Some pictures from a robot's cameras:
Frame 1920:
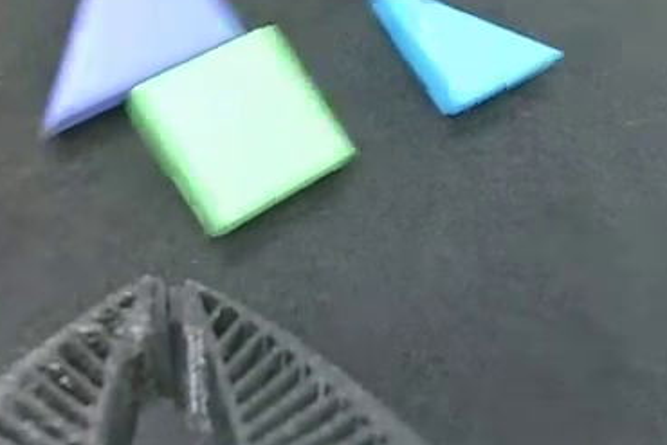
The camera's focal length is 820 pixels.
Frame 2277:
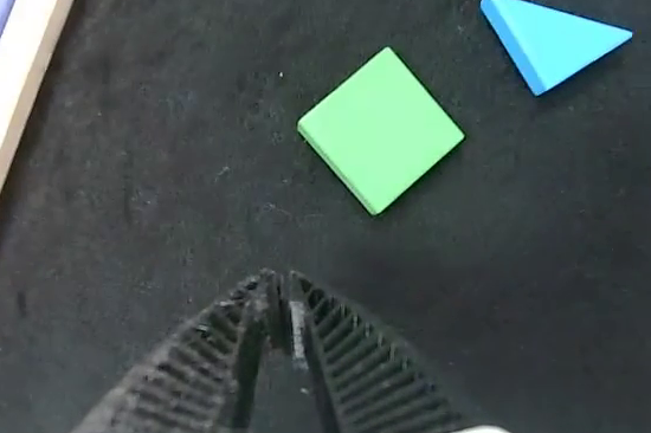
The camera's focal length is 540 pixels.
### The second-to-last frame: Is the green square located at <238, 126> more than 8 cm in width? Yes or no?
No.

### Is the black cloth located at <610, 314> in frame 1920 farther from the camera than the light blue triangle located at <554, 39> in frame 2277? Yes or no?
Yes.

